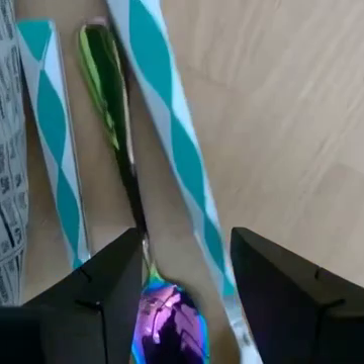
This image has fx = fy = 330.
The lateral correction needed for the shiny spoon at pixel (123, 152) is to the left.
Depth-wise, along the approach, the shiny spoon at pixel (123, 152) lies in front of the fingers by 0.011 m.
